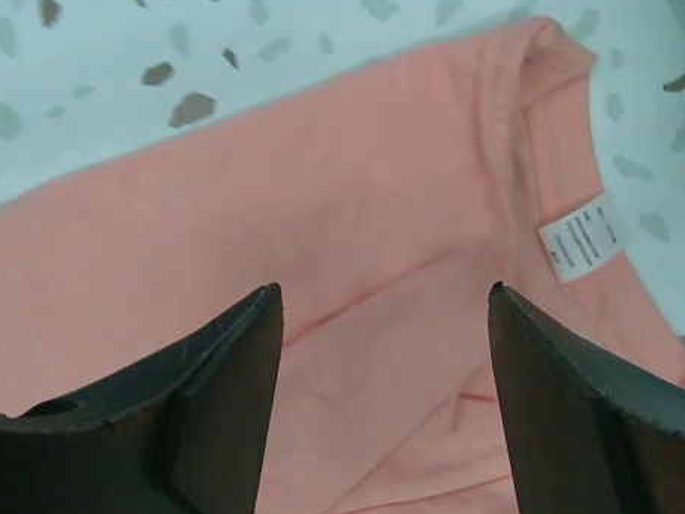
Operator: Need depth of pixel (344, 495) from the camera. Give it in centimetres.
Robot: 25.6 cm.
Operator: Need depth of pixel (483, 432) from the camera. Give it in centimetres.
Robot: 24.8 cm.
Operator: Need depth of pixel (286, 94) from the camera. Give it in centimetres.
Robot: 24.4 cm.
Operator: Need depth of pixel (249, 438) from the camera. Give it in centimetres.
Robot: 11.7 cm.
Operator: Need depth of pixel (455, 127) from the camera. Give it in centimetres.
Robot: 23.1 cm.
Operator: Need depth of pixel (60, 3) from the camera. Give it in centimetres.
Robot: 24.8 cm.
